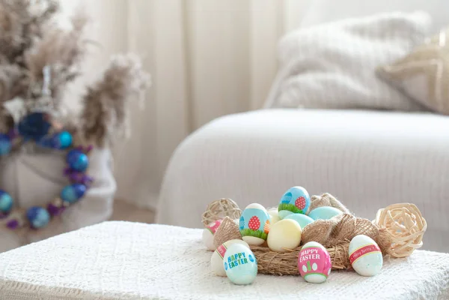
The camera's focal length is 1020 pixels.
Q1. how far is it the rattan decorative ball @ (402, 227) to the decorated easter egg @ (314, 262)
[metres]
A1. 0.194

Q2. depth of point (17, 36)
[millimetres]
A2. 2330

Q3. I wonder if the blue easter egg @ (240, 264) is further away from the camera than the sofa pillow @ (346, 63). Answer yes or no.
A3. No.

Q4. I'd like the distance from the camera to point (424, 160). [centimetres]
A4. 188.4

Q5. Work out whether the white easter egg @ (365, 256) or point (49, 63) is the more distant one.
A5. point (49, 63)

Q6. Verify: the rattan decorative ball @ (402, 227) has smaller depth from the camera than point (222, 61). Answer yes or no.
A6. Yes.

